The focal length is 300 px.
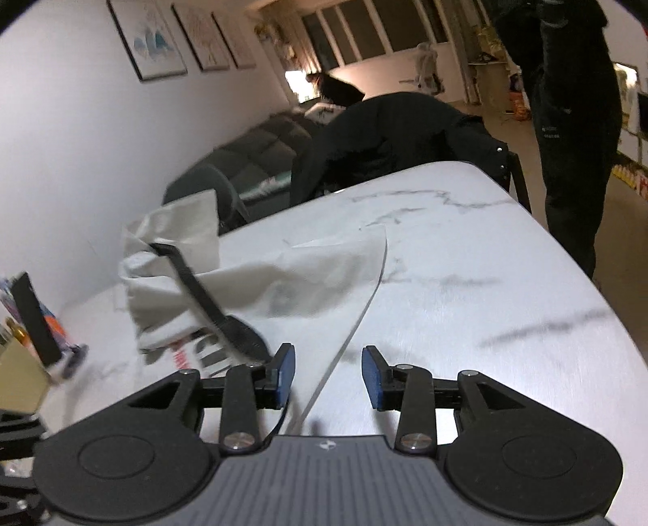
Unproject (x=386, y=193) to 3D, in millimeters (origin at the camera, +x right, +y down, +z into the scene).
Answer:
(82, -120, 402)

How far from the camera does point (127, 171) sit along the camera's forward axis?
1074 millimetres

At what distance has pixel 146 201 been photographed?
1174 mm

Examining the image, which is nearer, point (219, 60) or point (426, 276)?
point (426, 276)

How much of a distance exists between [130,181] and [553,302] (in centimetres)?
146.7

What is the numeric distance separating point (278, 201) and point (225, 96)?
1.504 m

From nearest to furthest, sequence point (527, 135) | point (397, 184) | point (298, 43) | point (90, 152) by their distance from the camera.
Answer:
point (397, 184) < point (90, 152) < point (527, 135) < point (298, 43)

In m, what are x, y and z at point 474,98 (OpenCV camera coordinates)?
(2.258, -2.771, 3.599)

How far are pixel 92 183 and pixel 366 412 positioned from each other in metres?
1.284

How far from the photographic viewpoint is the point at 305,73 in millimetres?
3669

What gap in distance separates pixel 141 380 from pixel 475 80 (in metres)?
5.072

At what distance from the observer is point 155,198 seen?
123.8 centimetres

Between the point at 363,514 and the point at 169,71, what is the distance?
6.851 ft

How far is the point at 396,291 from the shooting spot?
25.0cm

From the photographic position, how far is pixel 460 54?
3.186 metres

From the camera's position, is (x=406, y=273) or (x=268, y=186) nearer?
(x=406, y=273)

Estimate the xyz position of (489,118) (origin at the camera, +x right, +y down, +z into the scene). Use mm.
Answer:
(1997, -1985, 2921)

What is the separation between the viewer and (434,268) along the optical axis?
0.252 metres

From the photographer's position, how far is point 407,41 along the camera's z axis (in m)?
3.382

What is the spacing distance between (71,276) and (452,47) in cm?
500.6

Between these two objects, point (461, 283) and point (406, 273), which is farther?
point (406, 273)

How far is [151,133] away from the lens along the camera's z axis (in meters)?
1.227

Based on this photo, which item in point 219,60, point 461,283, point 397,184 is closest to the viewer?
point 461,283
